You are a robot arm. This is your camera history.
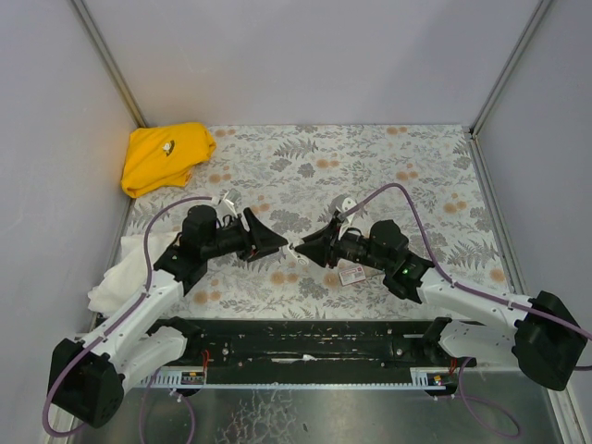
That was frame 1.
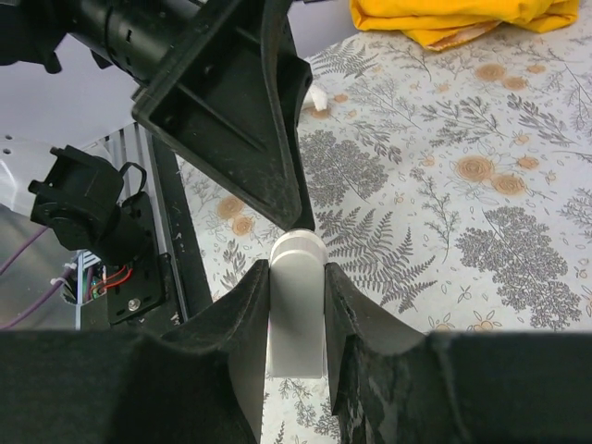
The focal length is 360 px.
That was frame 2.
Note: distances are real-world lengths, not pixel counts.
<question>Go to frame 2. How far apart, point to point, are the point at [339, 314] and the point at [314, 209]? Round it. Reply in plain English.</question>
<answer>Straight-line distance, the point at [339, 314] to the point at [314, 209]: 35 cm.</answer>
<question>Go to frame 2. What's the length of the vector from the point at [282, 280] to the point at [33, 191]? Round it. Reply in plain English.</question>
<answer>Straight-line distance, the point at [282, 280] to the point at [33, 191]: 32 cm.</answer>
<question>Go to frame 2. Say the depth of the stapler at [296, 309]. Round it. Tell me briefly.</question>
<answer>The camera depth at the stapler at [296, 309] is 15 cm.</answer>
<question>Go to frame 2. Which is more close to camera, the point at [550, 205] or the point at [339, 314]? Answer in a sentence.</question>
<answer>Of the point at [550, 205] and the point at [339, 314], the lower depth value goes to the point at [339, 314].</answer>
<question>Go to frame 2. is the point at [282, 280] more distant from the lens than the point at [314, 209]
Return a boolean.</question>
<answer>False</answer>
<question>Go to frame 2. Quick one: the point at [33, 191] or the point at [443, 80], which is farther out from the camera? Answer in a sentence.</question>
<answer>Between the point at [443, 80] and the point at [33, 191], the object deeper in the scene is the point at [443, 80].</answer>
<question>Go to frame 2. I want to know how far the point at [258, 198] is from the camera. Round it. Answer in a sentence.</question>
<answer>The camera sees the point at [258, 198] at a depth of 16 cm.</answer>
